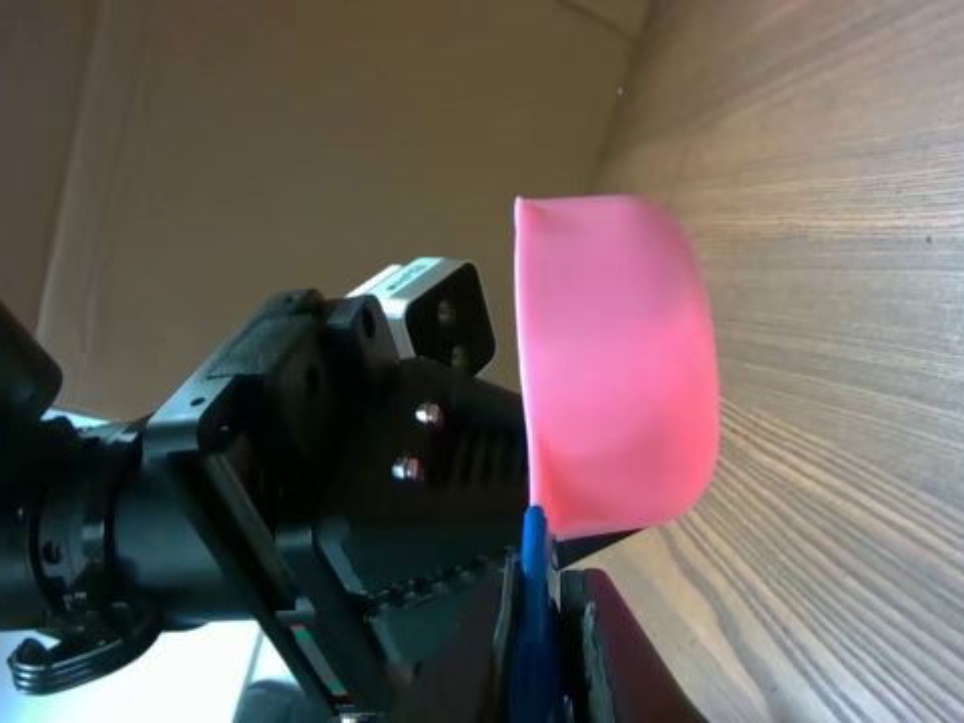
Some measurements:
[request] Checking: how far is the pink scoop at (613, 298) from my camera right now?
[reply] 11.0 cm
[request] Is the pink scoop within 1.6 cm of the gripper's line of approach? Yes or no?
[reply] no
